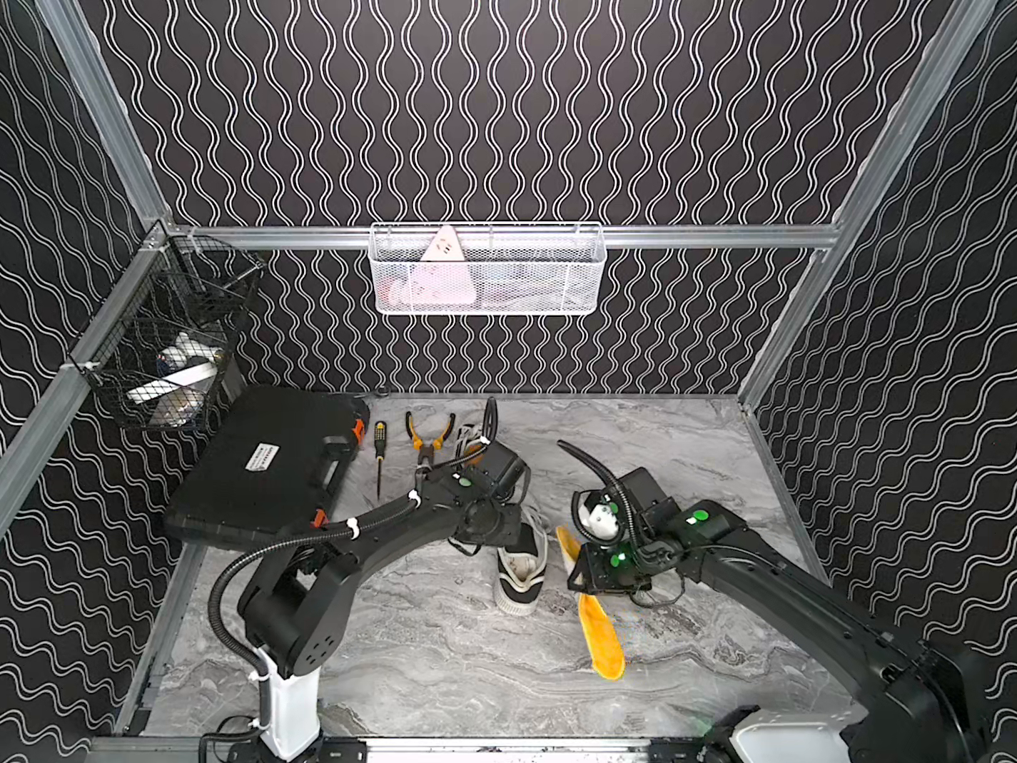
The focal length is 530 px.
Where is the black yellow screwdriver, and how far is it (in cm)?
(380, 427), 113.5 cm
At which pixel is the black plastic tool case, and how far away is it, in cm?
(266, 474), 102.0 cm
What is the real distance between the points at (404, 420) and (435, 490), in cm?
56.2
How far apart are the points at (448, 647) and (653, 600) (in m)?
0.362
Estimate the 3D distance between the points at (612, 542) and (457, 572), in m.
0.336
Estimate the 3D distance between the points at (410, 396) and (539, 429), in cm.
31.9
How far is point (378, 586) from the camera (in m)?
0.940
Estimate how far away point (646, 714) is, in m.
0.811
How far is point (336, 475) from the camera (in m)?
1.049
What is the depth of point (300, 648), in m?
0.487
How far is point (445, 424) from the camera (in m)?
1.170
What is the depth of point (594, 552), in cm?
72.4
